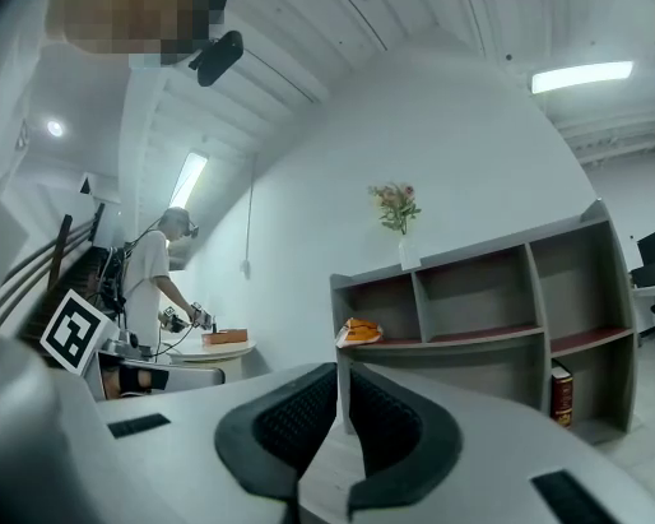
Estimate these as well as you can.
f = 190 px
**Checking: how far is the point at (449, 217) from my camera right now? Roughly is fine. Spell it out.**
fifty-nine centimetres

**what is distance between the point at (218, 148) and the point at (449, 217)
Roughly is fine. Spell it out.**
two hundred forty-one centimetres

**In three-dimensional space, how far apart are the point at (200, 188) and the point at (510, 254)? Roughly is fine. Spell it out.**
three hundred twenty-five centimetres

**What's the camera's distance to the point at (344, 375)? Roughly is fine. Spell it out.**
sixty-four centimetres

